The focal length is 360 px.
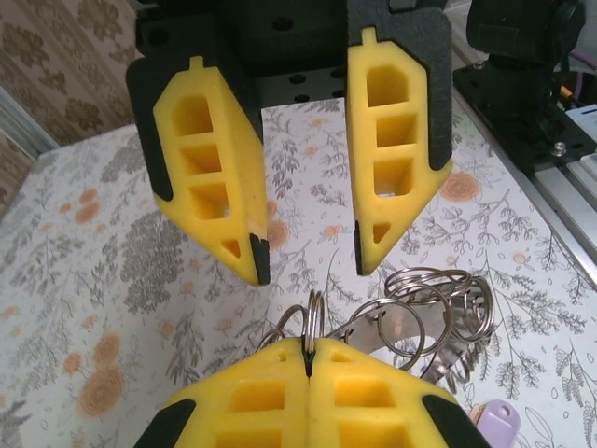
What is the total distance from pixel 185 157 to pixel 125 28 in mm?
632

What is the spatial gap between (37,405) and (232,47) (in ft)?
1.314

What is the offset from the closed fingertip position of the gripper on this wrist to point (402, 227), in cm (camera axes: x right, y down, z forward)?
(2.6, -3.4, 0.7)

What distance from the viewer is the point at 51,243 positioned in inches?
19.81

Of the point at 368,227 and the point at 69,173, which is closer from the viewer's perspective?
the point at 368,227

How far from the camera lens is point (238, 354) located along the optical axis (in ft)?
1.062

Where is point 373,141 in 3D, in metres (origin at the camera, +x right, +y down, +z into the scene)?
(0.019, -0.022, 0.096)

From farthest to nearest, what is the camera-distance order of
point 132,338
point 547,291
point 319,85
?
1. point 132,338
2. point 547,291
3. point 319,85

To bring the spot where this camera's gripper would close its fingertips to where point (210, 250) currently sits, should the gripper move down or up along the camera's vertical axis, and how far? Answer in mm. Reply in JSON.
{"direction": "up", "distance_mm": 27}

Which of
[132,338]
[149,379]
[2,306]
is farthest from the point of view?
[2,306]

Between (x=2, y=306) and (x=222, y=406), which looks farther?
(x=2, y=306)

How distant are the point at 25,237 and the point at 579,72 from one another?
768 mm

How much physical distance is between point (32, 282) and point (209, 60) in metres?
0.501

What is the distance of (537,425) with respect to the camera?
23.5cm

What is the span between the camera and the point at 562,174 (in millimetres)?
349

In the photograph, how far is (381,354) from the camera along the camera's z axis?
0.947ft

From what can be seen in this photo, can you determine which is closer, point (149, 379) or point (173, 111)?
point (173, 111)

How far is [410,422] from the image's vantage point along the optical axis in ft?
0.190

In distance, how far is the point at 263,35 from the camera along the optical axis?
114mm

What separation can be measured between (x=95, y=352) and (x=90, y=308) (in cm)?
6.1

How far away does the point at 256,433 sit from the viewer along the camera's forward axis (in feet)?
0.196

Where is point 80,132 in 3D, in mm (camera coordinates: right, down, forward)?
(-447, -187, 728)

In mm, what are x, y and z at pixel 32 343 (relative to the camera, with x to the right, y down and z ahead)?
(-299, 131, 399)

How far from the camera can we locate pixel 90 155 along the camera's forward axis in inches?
24.92

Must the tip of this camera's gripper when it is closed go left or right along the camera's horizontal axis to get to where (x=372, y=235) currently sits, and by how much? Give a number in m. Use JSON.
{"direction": "right", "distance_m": 0.018}

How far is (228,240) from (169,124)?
36mm

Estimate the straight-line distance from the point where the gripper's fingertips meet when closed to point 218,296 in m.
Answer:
0.291
